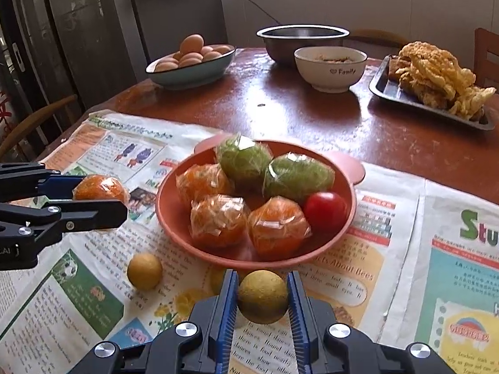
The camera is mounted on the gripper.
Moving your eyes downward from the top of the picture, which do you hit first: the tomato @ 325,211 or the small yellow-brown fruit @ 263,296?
the tomato
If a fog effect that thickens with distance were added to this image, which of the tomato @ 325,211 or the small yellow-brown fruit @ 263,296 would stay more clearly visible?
the small yellow-brown fruit
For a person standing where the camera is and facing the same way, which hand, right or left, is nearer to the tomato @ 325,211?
right
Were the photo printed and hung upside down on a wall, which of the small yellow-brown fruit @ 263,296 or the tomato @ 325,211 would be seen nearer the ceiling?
the small yellow-brown fruit
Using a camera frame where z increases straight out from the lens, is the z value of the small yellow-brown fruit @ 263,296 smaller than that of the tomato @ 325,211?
yes
